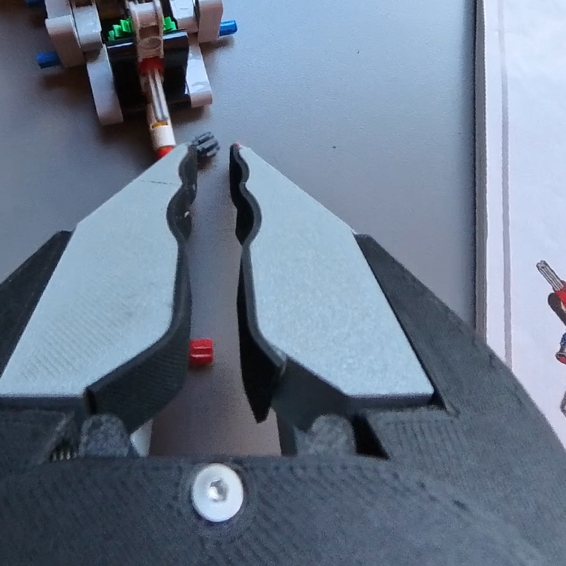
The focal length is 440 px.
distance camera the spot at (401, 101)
about 6.5 inches
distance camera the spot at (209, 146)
about 5.7 inches
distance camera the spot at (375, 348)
about 3.1 inches
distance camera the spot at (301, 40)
about 6.2 inches
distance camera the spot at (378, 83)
about 6.4 inches
